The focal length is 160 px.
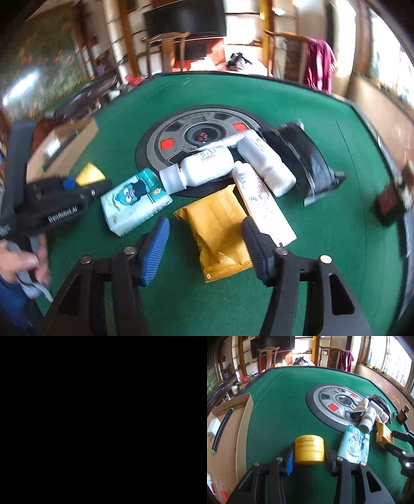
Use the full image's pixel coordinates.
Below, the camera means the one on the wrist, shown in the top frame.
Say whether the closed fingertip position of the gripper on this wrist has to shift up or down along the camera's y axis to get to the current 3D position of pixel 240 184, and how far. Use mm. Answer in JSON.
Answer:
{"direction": "up", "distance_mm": 31}

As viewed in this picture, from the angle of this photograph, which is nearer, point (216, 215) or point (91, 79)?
point (216, 215)

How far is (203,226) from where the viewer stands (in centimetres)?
12.2

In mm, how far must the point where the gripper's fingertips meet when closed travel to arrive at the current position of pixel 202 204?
15

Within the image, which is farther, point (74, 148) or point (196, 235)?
point (74, 148)

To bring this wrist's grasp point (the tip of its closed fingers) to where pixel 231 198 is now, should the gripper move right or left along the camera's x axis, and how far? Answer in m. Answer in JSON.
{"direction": "right", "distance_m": 0.022}

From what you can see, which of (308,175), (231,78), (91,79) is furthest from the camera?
(91,79)

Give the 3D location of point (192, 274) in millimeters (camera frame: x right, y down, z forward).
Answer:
(-11, 85, 123)

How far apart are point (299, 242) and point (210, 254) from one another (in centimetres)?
9.1

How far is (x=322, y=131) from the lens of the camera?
239mm

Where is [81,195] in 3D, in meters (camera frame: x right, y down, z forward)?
(-0.127, 0.017, 0.128)

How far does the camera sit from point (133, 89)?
50.8cm

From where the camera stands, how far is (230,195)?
137 millimetres

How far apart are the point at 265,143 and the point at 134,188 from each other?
6.16 inches

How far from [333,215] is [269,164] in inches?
4.08

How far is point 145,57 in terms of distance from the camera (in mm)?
1961

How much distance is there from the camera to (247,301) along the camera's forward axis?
0.333ft

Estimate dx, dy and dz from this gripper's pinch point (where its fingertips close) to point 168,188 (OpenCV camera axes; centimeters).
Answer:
(-3.7, -2.6, 2.8)

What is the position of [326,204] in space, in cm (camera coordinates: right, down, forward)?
(14.7, 3.1, 14.8)

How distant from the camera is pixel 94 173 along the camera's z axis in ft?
0.553

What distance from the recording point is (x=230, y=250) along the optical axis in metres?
0.110

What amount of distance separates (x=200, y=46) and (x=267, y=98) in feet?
6.716

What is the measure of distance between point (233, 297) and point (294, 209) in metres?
0.110

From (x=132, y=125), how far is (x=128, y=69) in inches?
114.65

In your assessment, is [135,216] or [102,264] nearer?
[102,264]

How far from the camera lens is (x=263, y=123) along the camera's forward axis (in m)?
0.256

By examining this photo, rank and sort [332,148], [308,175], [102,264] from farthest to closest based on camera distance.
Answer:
[332,148], [308,175], [102,264]
